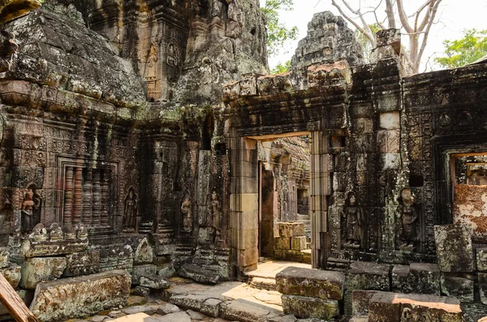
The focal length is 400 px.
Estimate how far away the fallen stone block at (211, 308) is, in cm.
592.2
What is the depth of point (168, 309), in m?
6.05
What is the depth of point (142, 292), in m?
6.70
